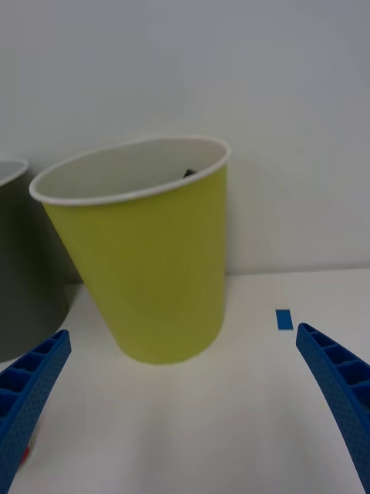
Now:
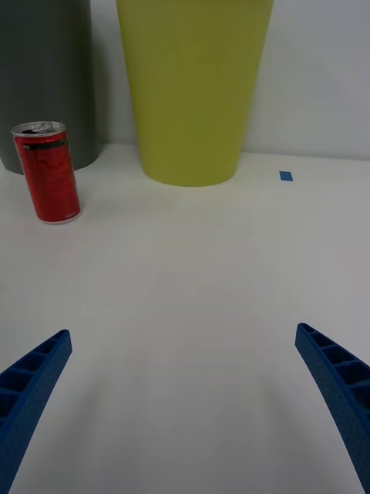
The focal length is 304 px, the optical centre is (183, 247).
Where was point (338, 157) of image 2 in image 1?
[344, 264]
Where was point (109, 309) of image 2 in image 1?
out of view
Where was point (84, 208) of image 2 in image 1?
[35, 434]
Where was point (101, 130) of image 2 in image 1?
[70, 271]
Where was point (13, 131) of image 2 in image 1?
out of view
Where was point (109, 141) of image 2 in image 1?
[79, 281]
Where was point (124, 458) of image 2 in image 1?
out of view
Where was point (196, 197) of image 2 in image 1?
[173, 389]
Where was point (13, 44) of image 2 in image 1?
out of view
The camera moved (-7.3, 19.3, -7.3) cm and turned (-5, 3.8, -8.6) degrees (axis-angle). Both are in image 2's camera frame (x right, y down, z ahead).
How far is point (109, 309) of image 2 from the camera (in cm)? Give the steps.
In image 1: out of view, so can't triangulate
Estimated depth: about 25.5 cm
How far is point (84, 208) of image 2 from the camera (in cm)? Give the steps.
In image 1: (35, 434)
Lens distortion: small
With the camera's turn undone = (35, 434) rotated by (5, -3.8, 8.6) degrees = (-8, 380)
Shift in y = 380 - 208 = 172 px
Pixels from centre = 380 - 247 = 133 px
Depth = (focal length * move down - pixels from centre * move ahead) / shift = (304 * 19.3 - 133 * (-7.3)) / 172 = (5867.2 - (-970.9)) / 172 = 6838.1 / 172 = 39.8 cm
